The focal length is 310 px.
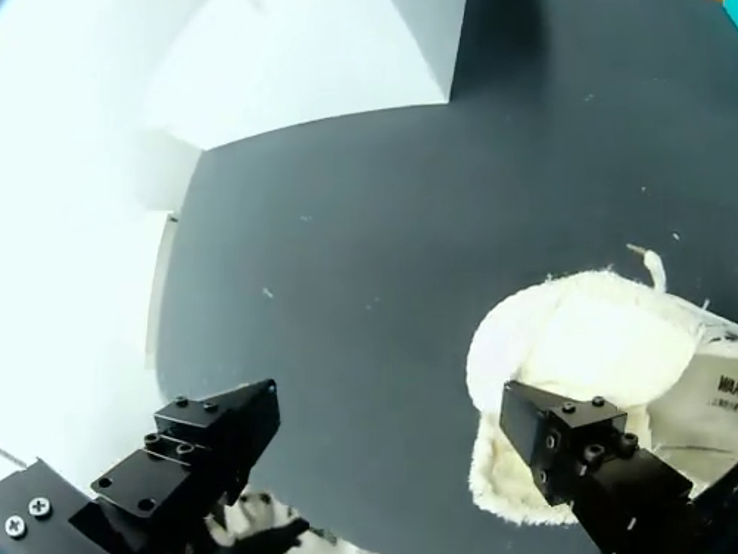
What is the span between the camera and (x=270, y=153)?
0.958 ft

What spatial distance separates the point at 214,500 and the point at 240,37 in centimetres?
26.2

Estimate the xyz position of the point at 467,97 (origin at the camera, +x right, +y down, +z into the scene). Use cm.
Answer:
(7.4, -13.9, 20.4)

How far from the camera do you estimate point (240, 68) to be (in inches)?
8.16

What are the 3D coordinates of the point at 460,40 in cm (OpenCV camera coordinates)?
(7.9, -21.6, 21.4)

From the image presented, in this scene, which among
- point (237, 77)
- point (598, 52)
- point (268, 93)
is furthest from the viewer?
point (268, 93)

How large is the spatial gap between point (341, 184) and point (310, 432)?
0.199 metres

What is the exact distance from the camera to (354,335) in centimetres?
21.7

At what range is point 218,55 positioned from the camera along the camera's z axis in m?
0.187

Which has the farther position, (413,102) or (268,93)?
(268,93)

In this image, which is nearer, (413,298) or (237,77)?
(413,298)

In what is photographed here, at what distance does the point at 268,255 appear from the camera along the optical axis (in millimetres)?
268

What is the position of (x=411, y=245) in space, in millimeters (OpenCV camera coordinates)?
(29, -21, 207)

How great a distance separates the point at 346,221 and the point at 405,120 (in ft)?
0.311

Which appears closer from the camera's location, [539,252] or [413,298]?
[539,252]

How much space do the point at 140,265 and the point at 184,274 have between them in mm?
648

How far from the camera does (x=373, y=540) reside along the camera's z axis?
0.185 metres

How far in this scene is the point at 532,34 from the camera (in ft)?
0.600

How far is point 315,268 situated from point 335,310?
37 mm

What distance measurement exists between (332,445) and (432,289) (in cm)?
14.0

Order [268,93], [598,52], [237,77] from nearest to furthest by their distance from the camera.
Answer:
1. [598,52]
2. [237,77]
3. [268,93]

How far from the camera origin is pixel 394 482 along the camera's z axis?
18.7cm

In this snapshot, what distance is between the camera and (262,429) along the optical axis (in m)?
0.091
